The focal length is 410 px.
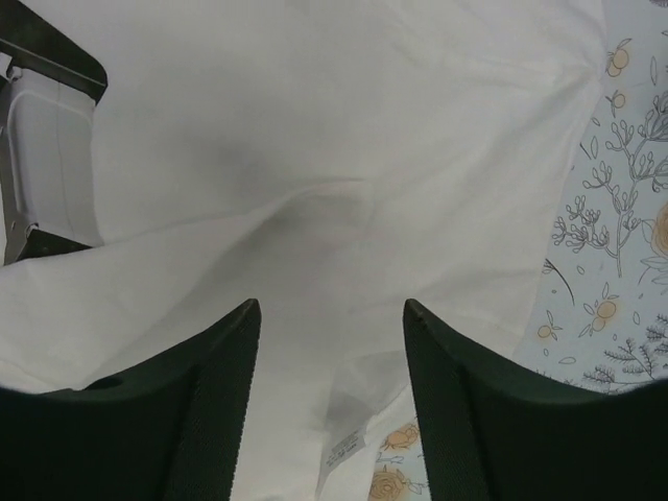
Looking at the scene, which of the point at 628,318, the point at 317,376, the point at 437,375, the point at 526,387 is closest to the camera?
the point at 526,387

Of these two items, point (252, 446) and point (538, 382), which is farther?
point (252, 446)

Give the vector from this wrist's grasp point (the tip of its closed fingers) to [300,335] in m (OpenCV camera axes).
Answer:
(-0.017, 0.023, 0.068)

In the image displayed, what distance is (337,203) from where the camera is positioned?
20.1 centimetres

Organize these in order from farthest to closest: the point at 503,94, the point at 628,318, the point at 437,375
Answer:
the point at 628,318 > the point at 503,94 > the point at 437,375

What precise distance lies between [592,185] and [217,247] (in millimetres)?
202

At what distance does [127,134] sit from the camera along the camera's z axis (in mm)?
177

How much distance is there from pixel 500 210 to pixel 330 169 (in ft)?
0.31

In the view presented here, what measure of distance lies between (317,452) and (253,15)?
22.9cm

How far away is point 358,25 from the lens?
0.595 feet

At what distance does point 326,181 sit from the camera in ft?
0.65

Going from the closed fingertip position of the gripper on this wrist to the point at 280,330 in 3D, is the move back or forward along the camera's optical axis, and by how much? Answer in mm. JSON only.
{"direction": "forward", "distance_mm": 65}

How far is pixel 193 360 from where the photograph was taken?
0.292 ft

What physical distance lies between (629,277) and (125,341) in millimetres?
285

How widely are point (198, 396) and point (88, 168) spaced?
0.462 feet

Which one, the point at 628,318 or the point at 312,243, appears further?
the point at 628,318

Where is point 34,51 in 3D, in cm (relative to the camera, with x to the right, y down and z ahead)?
(-12.0, -8.2, 16.3)

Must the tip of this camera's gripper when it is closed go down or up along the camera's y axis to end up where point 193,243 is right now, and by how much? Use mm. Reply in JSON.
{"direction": "up", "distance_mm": 25}

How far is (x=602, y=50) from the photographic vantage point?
203mm

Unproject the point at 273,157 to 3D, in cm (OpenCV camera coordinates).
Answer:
(-2.8, -4.5, 19.0)

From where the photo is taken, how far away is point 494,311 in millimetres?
234

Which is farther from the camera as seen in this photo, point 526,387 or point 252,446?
point 252,446

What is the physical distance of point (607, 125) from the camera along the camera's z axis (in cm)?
21.5

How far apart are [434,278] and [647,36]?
162 mm

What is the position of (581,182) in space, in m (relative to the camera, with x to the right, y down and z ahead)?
(0.135, -0.040, 0.221)

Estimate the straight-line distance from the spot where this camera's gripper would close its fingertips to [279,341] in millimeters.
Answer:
77

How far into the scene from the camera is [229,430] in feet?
0.35
